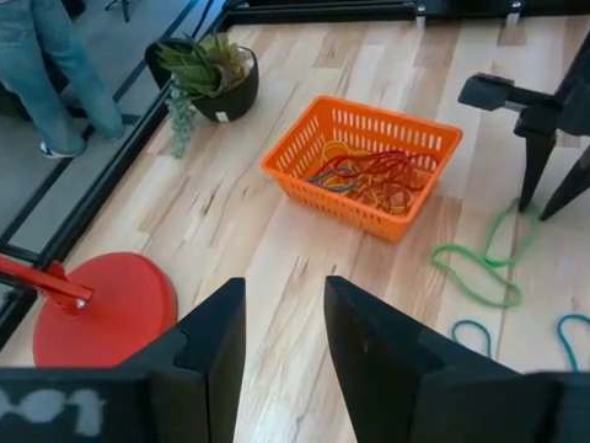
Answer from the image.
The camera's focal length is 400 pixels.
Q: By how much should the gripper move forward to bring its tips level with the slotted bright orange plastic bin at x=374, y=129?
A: 32.0 centimeters.
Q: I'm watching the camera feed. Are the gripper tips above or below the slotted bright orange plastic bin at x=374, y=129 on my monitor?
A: Below.
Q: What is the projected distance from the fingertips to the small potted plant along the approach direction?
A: 39.7 centimeters.
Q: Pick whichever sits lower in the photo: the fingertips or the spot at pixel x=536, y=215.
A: The fingertips.
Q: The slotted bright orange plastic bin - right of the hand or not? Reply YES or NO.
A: YES.
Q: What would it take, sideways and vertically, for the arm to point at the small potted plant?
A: 5.7 centimeters to the left and 7.1 centimeters up.
